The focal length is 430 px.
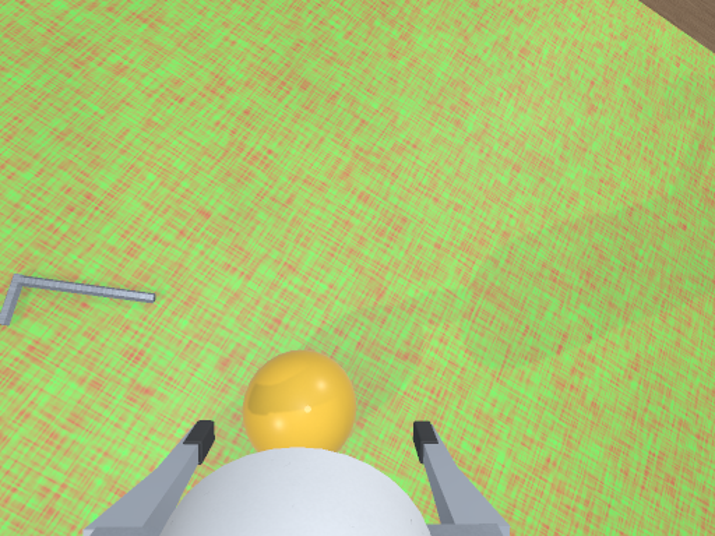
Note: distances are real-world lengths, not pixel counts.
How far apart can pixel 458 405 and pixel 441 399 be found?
0.038 feet

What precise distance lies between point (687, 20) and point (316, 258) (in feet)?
8.421

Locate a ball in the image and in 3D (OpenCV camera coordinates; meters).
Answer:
(299, 404), at (-0.026, 0.060, 0.190)

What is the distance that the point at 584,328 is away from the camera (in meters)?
0.303

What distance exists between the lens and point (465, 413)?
0.870ft

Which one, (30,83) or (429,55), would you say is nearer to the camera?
(30,83)

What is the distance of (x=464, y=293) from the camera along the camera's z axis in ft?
0.943

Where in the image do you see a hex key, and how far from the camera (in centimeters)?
[64,286], 22.6 centimeters

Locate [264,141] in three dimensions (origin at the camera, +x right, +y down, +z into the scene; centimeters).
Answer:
(-6.1, -8.3, 28.2)

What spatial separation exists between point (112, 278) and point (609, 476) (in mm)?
328

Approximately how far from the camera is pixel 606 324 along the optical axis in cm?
30.9

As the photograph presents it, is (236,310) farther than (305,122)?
No

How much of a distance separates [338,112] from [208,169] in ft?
0.326

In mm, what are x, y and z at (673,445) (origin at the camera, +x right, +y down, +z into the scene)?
(218, 122, 295)

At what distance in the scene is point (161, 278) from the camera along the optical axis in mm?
244

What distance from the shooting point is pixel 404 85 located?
0.323 metres

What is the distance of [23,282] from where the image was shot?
8.74 inches

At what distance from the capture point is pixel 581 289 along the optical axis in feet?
1.022

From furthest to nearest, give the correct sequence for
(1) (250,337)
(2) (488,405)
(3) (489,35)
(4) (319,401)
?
(3) (489,35)
(2) (488,405)
(1) (250,337)
(4) (319,401)
